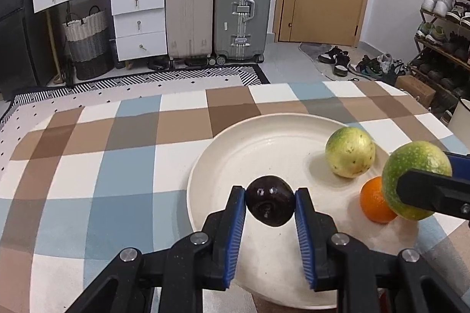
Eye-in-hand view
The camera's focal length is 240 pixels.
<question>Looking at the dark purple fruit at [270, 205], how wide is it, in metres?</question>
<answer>Probably around 0.030 metres.</answer>
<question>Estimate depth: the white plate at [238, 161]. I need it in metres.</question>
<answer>0.266 metres.</answer>
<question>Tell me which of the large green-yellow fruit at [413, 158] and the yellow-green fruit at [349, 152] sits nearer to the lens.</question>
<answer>That would be the large green-yellow fruit.</answer>
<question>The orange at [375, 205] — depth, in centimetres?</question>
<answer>Depth: 20.5 centimetres.</answer>
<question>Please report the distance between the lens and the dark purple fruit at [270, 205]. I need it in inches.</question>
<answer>Maybe 4.7 inches.</answer>
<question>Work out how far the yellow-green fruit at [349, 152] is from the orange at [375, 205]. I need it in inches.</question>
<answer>Somewhere around 2.4 inches.</answer>
